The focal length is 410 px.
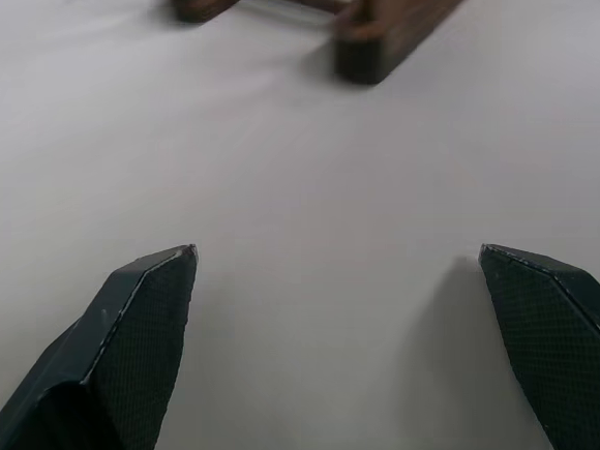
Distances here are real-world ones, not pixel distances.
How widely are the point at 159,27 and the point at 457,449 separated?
22.5 centimetres

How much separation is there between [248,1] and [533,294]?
0.685 feet

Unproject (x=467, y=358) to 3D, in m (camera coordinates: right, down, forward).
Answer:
(0.039, 0.031, 0.094)

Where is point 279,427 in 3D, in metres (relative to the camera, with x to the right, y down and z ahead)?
(-0.004, 0.043, 0.086)

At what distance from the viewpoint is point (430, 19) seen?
7.04 inches

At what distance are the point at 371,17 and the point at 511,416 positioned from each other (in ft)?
0.439

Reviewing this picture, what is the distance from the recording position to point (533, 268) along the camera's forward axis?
0.258 feet

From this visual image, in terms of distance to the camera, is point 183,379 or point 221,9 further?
point 221,9

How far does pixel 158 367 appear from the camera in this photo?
7.6cm

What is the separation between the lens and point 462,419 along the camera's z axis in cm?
8.6

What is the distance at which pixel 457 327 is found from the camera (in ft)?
0.323

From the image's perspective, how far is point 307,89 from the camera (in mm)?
167

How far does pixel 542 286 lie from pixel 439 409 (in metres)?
0.034

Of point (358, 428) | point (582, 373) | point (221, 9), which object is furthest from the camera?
point (221, 9)

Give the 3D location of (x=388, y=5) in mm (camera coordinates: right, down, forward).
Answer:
(33, -83, 153)

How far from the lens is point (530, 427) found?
0.278 feet

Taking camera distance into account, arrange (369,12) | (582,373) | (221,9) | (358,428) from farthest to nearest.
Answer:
(221,9) → (369,12) → (358,428) → (582,373)

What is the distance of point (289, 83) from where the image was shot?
6.71 inches

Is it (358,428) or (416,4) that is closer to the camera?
(358,428)

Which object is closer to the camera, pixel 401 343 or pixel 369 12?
pixel 401 343

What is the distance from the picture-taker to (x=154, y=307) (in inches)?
2.98

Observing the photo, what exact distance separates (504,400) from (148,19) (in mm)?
235
